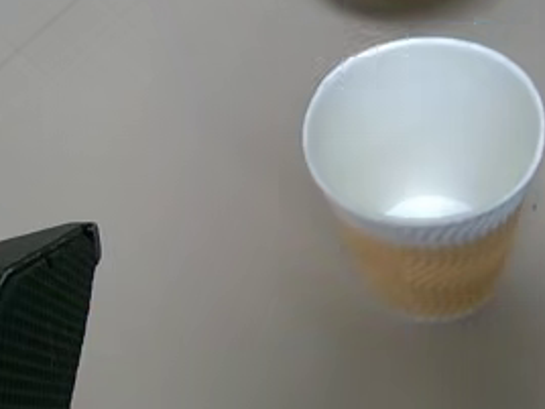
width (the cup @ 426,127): 7 cm
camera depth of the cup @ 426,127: 29 cm
